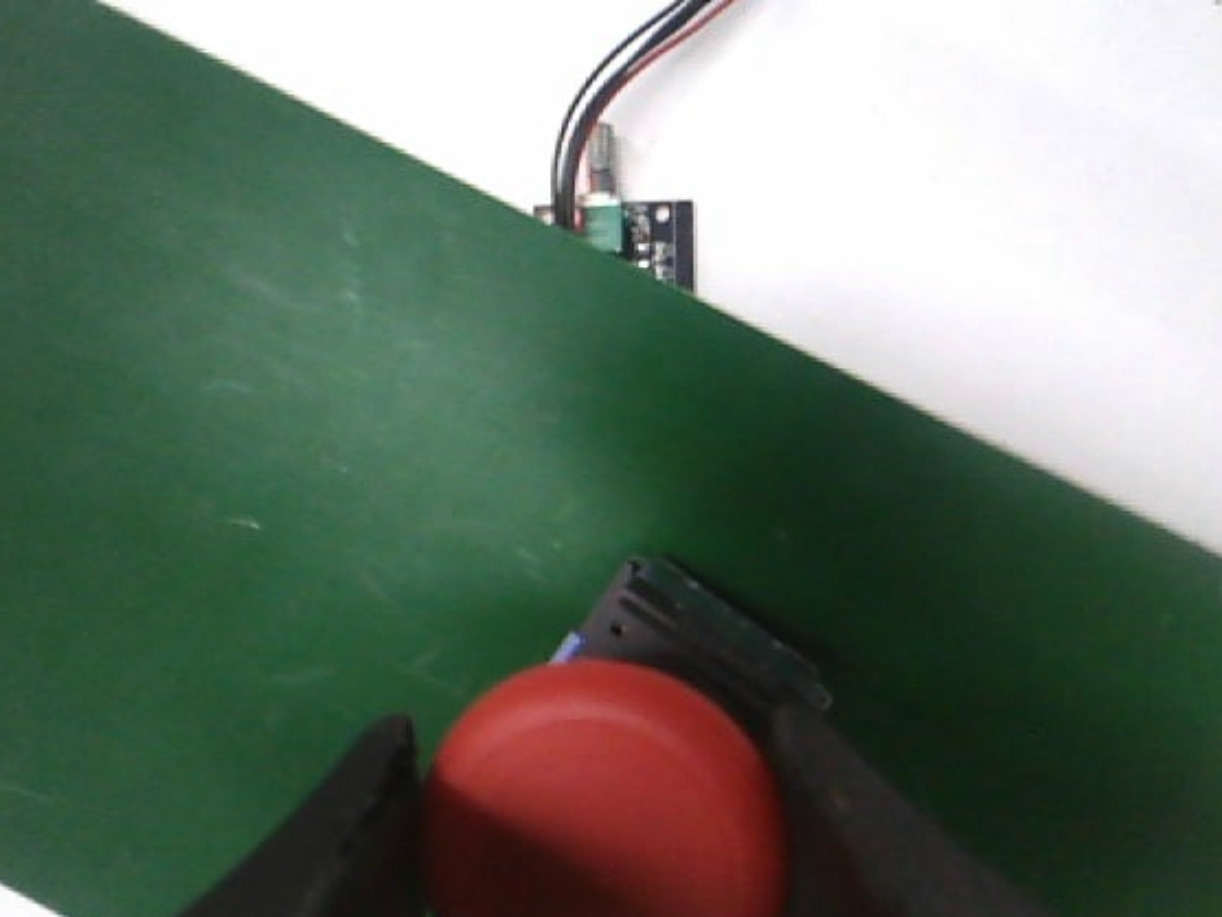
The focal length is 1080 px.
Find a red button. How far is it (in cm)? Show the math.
Pixel: (604, 817)
Opposite edges: (424, 850), (784, 850)
Size in the image = 784 − 424 = 360 px
Real size ≈ 3.4 cm
Distance from the camera = focal length × real size ÷ size in the image = 1080 × 3.4 ÷ 360 = 10.2 cm
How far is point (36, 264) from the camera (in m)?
0.181
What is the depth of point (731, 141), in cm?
23.3
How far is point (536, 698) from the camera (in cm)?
10.3
